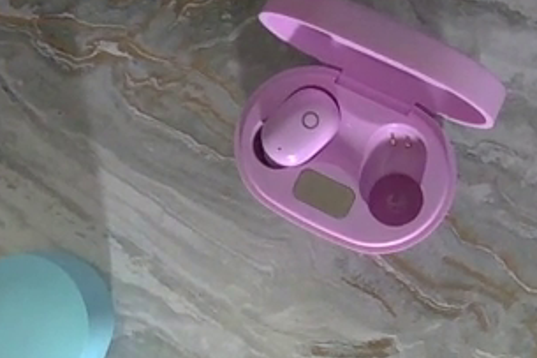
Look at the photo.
Real dimensions only: which is smaller, the pink case at pixel column 375, row 191 or the pink earbud?
A) the pink case B) the pink earbud
Answer: B
Considering only the image's vertical axis, to reach the pink case at pixel column 375, row 191, which way does the pink earbud need to move?
A) down B) up
Answer: A
